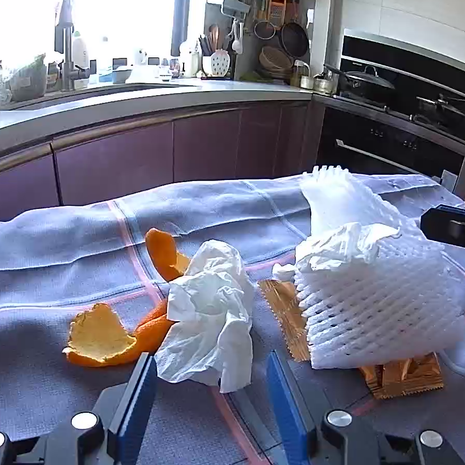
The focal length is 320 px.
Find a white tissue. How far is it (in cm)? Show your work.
Location: (208, 346)
Edge pixels: (168, 306), (251, 322)
Size in pixels = √((251 - 168)² + (322 - 306)²) = 85 px
Physical size ≈ 4.7 cm
Distance from the camera = focal length · physical size / size in pixels = 320 · 4.7 / 85 = 17.7 cm
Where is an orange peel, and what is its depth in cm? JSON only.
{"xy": [171, 265], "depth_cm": 22.0}
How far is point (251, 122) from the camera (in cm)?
102.0
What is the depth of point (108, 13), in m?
0.989
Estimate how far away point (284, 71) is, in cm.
164.8
